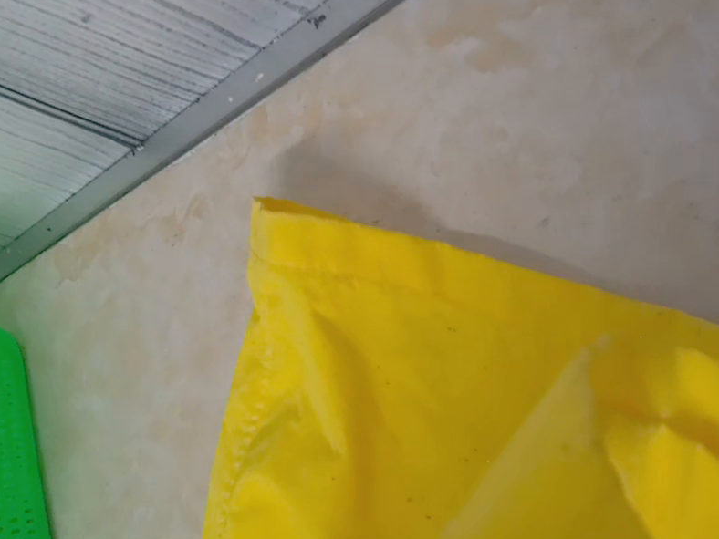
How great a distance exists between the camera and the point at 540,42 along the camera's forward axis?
0.813 ft

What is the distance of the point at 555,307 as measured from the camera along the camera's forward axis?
23.6 cm

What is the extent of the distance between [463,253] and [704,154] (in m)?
0.092

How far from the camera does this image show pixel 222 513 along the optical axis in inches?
11.93

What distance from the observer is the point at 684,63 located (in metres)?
0.218

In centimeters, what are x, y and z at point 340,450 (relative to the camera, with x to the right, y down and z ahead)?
(-0.8, 7.5, 26.2)

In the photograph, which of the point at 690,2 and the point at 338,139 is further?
the point at 338,139

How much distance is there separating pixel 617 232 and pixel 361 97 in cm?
13.3

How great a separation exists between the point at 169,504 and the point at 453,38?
0.967 ft

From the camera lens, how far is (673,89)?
219mm

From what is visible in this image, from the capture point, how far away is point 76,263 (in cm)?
43.3

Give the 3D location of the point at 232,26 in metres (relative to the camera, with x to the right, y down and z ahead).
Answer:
(-0.063, -0.111, 0.314)

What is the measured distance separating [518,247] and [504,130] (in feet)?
0.148

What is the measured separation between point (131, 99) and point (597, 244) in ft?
0.866

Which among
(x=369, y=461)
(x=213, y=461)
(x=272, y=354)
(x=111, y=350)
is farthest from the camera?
(x=111, y=350)

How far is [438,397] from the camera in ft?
0.837

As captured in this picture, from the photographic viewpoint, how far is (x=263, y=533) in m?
0.277

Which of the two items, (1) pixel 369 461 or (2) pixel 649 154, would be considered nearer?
(2) pixel 649 154

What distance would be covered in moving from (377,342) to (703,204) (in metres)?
0.134

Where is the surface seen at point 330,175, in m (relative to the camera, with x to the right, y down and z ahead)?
(-0.014, -0.042, 0.307)

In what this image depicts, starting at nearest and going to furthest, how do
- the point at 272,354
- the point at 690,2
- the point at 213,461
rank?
the point at 690,2
the point at 272,354
the point at 213,461

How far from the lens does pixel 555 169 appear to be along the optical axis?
0.242m

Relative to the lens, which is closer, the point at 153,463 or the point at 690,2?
the point at 690,2
